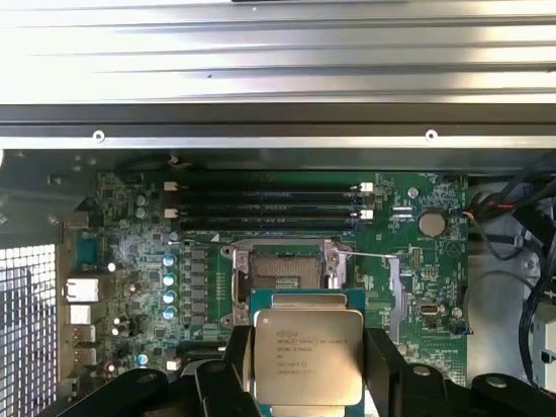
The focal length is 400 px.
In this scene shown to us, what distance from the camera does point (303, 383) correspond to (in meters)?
0.134

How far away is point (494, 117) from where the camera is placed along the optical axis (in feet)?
0.544

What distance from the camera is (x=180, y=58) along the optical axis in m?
0.168

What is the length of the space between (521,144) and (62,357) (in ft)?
1.037

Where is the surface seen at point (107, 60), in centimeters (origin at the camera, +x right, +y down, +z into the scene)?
(-7.2, -6.2, 16.8)

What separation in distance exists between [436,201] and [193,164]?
19.3cm

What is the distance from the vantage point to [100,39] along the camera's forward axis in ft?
0.553

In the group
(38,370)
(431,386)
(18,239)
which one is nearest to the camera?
(431,386)

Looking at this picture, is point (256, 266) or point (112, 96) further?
point (256, 266)

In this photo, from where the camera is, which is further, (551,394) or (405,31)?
(551,394)

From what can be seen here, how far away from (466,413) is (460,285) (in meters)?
0.242

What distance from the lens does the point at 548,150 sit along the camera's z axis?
171mm

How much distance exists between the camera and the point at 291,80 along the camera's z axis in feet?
0.547

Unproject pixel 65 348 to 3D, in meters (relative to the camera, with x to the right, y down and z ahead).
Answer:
(-0.158, 0.104, 0.288)

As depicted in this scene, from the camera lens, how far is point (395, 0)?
166 mm

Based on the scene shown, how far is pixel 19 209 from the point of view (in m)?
0.211

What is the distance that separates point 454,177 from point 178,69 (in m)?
0.239

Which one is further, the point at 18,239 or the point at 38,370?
the point at 38,370

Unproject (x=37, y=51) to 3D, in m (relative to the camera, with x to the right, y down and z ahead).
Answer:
(-0.101, -0.066, 0.169)

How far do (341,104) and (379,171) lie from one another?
165 mm

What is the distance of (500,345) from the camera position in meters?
0.315

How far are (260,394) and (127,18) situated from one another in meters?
0.158

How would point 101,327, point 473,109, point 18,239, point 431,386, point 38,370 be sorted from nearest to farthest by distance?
point 431,386 < point 473,109 < point 18,239 < point 38,370 < point 101,327
